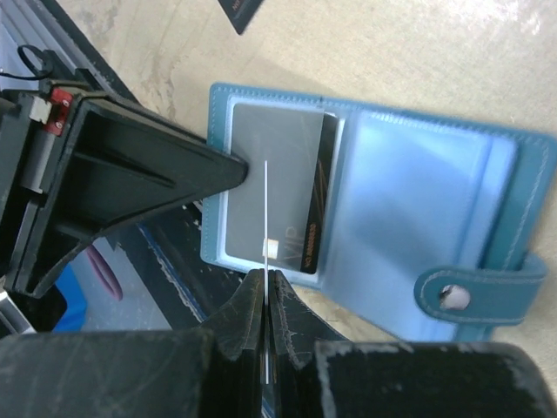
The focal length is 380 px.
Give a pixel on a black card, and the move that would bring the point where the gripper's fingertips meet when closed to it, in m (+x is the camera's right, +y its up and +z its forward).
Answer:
(284, 200), offset (0.007, 0.032, 0.048)

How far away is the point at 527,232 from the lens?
13.8 centimetres

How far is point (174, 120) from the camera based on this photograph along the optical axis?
28.8 centimetres

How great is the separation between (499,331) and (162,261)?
256mm

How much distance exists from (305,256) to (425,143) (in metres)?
0.084

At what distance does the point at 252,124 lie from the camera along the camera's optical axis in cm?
19.0

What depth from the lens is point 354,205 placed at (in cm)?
18.0

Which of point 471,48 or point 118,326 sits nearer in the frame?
point 471,48

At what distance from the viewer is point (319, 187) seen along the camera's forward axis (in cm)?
18.8

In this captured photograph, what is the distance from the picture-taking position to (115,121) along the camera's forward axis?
0.169 metres

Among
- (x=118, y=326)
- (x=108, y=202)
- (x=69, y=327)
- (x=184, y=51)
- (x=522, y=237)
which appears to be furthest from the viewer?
(x=69, y=327)

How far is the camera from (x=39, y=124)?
6.26 inches

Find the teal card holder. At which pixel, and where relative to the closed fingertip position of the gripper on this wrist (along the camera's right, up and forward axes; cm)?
(427, 165), offset (6.5, 4.6, 0.6)

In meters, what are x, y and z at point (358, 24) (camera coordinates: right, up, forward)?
(0.036, 0.084, 0.173)

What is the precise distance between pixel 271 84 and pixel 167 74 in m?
0.109

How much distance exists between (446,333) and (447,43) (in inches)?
4.66

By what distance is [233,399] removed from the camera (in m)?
0.048

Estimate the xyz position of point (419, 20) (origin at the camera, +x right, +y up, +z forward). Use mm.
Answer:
(57, 77, 154)

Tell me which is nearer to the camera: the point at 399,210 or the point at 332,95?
the point at 399,210
